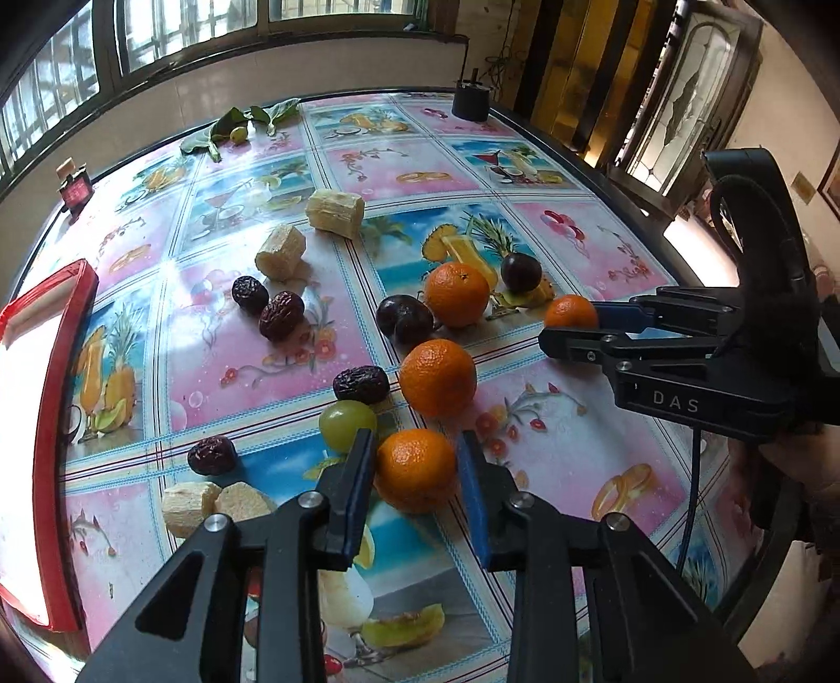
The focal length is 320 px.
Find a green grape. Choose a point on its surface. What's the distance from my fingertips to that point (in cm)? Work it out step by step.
Where the fingertips would meet: at (416, 439), depth ≈ 13.1 cm
Green grape: at (339, 423), depth ≈ 13.5 cm
Ahead = object depth − fingertip depth = 13.5 − 13.1 = 0.4 cm
Right of the fingertips ≈ -3.3 cm
Down from the fingertips ≈ -0.5 cm
Total distance = √(ahead² + right² + down²) = √(0.4² + (-3.3)² + (-0.5)²) = 3.4 cm
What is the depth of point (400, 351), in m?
0.178
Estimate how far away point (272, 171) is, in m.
0.270
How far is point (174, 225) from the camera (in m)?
0.221
